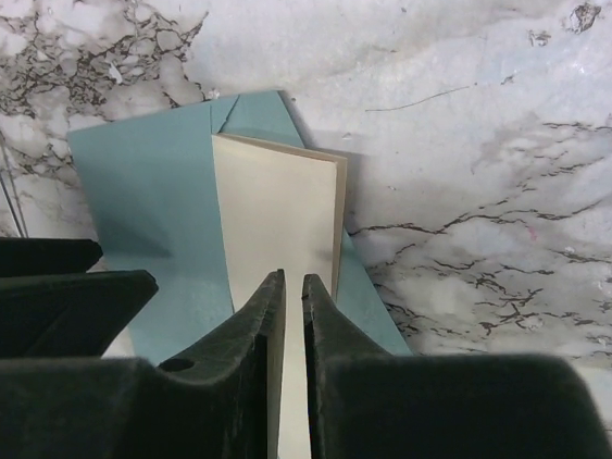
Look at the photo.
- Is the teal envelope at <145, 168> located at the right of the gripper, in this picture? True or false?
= false
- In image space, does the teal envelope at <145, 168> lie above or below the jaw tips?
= above
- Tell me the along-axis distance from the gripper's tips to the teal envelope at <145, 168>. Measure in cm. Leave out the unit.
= 7.5
